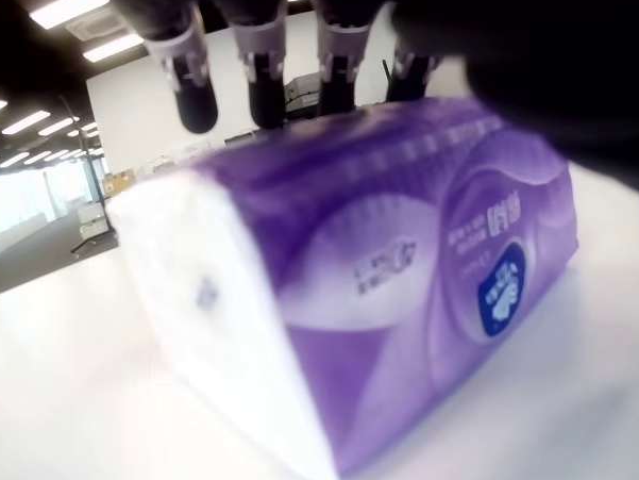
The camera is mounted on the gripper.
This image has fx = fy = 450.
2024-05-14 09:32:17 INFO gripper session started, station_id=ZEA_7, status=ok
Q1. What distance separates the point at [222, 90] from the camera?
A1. about 625.4 cm

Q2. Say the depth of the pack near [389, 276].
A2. about 7.9 cm

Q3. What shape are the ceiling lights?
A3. Long rectangles.

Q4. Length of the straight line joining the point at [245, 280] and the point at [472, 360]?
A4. about 6.2 cm

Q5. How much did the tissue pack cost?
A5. I can't tell its price from the photo.

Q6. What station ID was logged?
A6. The logged station ID is ZEA_7.

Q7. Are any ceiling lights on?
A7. Yes, several are.

